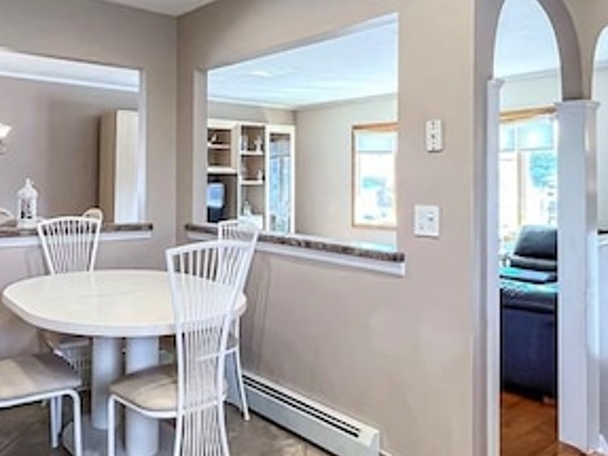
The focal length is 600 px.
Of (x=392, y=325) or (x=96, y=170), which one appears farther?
(x=96, y=170)

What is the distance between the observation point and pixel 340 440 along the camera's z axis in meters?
2.80

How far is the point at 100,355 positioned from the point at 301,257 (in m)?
1.08

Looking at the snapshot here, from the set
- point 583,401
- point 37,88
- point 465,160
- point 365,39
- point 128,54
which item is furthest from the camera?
point 37,88

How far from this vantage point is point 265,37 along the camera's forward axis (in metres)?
3.24

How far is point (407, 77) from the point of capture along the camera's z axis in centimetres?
252

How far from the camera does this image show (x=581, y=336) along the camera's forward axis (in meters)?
3.09

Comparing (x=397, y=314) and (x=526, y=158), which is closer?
(x=397, y=314)

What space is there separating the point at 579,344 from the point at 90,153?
17.1 feet

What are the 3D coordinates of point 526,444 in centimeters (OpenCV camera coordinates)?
(113, 110, 321)

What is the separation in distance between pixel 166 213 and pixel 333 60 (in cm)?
239

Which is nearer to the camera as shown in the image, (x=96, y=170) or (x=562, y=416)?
(x=562, y=416)

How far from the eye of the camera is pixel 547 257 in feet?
17.9

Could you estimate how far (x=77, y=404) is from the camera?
2467 millimetres

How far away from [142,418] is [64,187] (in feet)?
13.8

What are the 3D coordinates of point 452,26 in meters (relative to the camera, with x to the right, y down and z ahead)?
(0.56, -0.78, 2.32)

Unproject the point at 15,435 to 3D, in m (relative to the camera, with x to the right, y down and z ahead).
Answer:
(-1.43, 1.02, 2.96)

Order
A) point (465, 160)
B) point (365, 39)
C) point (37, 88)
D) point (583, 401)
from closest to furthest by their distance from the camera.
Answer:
point (465, 160)
point (583, 401)
point (365, 39)
point (37, 88)

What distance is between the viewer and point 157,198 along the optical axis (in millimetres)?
3888

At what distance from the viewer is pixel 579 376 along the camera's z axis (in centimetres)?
311

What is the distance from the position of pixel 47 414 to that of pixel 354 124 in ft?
19.1

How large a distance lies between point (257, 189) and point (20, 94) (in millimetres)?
3233

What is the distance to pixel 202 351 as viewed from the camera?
2.32 meters
